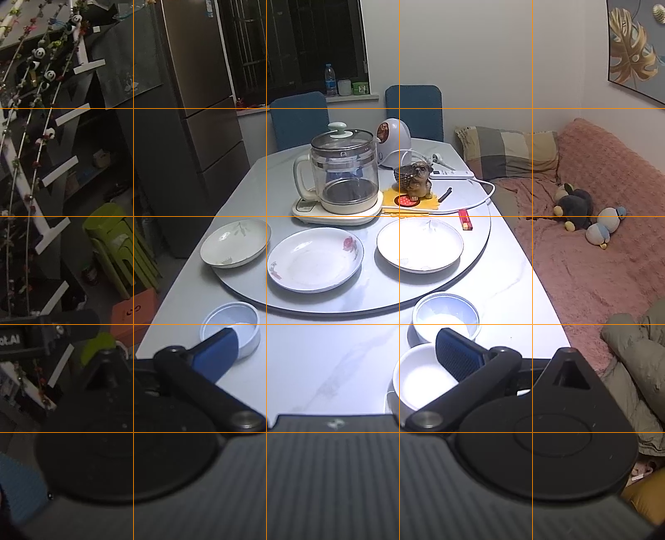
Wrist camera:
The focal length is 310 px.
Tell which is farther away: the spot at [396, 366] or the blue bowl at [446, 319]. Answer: The blue bowl at [446, 319]
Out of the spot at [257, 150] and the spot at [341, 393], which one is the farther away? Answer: The spot at [257, 150]
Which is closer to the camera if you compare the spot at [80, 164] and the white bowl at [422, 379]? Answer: The white bowl at [422, 379]
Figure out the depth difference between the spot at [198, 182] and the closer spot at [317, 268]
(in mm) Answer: 1024 millimeters
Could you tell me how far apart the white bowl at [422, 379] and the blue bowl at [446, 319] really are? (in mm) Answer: 141 millimeters
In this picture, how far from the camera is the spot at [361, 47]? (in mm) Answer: 1631 millimeters
